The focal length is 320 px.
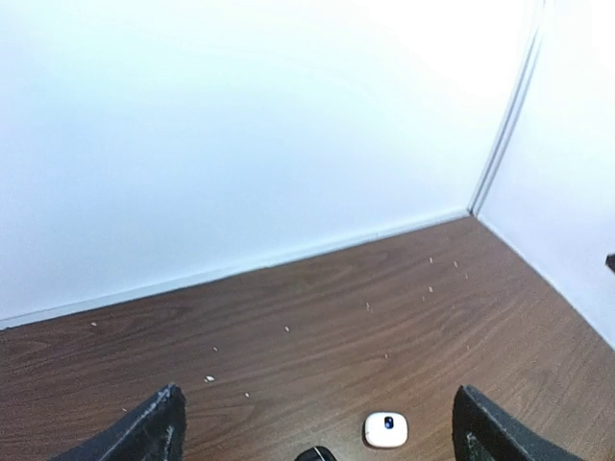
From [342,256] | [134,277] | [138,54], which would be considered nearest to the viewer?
[138,54]

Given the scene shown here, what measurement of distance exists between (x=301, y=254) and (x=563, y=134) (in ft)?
2.19

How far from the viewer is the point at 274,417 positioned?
1.192 ft

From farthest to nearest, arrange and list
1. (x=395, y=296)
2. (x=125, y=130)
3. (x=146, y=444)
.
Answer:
(x=395, y=296) → (x=125, y=130) → (x=146, y=444)

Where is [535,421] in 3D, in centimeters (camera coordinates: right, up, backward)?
(34.2, -28.1, -36.9)

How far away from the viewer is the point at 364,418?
374mm

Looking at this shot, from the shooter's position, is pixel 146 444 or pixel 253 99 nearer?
pixel 146 444

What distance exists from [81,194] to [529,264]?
92.5cm

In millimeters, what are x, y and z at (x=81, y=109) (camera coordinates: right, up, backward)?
(-284, 158, -299)

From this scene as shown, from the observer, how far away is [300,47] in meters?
0.39

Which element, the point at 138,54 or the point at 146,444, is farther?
the point at 138,54

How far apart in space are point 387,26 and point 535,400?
64.2 centimetres

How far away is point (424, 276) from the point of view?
0.60 metres

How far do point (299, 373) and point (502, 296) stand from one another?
44.0 cm

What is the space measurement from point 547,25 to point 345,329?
2.703ft

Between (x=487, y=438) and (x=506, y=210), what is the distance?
2.812 ft

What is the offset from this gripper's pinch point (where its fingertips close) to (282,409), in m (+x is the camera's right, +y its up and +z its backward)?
(-0.044, -0.163, -0.280)

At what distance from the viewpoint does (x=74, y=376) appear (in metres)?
0.34

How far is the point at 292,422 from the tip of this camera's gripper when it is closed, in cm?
32.2

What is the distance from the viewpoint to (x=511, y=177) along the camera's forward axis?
0.73 m

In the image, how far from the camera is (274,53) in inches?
14.85

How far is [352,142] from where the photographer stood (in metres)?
0.53

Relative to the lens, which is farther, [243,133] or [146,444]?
[243,133]

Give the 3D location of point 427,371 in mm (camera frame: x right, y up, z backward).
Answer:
(167, -196, -439)

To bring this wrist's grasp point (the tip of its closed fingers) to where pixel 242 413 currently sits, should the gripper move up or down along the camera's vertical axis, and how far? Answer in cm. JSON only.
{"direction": "down", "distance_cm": 16.5}

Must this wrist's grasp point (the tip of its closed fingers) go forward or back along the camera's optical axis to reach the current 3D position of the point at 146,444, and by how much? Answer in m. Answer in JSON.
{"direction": "back", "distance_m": 0.026}

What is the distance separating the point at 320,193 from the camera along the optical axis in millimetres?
569
